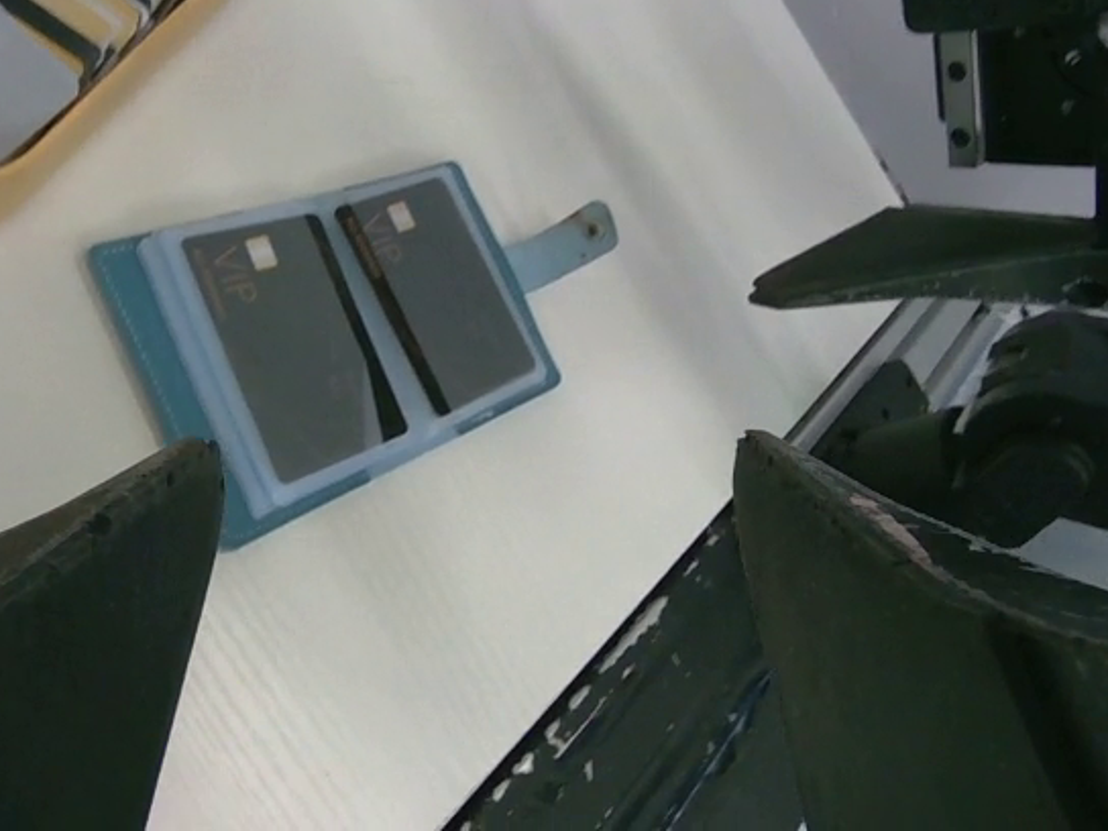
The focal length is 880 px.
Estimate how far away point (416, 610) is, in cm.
30.1
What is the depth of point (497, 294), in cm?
35.2
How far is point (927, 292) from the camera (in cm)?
22.8
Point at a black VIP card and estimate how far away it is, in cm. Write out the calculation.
Pixel: (296, 341)
Endpoints: (248, 226), (345, 459)
Size in pixels = √((345 − 248)² + (459 − 226)²) = 252 px
Real size ≈ 8.5 cm
Depth = focal length × real size / size in pixels = 880 × 8.5 / 252 = 29.7 cm
